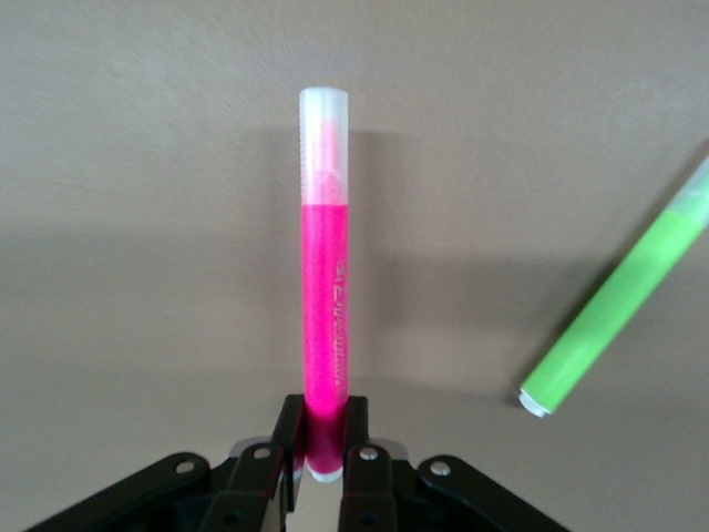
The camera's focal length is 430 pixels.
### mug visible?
no

### From where this photo was taken, how far away is the spot at column 49, row 184? Roughly is fine.
178 millimetres

### Does the pen located at column 327, row 277 lie farther from the camera than the spot at column 186, row 203?
no

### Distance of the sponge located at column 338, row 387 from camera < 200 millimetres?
not in view

